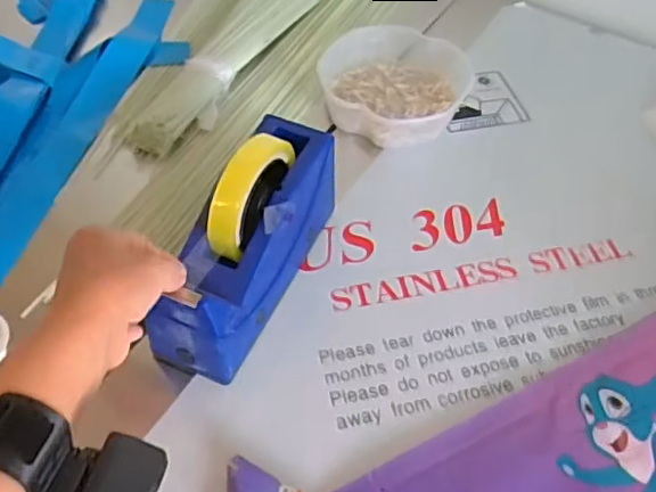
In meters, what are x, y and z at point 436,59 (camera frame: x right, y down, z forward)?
(0.123, -0.211, 0.738)

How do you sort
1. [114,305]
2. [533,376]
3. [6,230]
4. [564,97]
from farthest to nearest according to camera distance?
[564,97] > [6,230] > [533,376] > [114,305]

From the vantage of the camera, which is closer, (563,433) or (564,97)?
(563,433)

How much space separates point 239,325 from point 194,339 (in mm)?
34

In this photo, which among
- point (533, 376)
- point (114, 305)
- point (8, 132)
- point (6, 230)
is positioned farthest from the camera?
point (8, 132)

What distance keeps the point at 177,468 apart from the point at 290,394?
9.7 cm

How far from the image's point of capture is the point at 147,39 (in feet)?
2.422

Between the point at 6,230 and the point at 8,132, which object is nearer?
the point at 6,230

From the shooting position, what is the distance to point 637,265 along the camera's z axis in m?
0.581

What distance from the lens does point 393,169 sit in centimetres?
64.3

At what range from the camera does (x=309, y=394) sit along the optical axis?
0.497 meters

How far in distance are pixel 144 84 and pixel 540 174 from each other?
0.425m

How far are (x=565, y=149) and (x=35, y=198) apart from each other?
0.526 m

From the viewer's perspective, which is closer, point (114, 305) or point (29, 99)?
point (114, 305)

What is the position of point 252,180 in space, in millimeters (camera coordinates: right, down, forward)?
(-55, -48, 472)

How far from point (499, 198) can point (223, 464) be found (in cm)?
35.6

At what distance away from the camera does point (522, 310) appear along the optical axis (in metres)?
0.551

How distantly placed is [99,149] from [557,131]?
1.555ft

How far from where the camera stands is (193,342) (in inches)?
18.53

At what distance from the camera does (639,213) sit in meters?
0.622

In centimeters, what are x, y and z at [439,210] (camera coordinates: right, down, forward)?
(10.5, -3.4, 61.5)

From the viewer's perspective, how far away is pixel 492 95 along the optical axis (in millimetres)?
723

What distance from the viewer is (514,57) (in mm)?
771
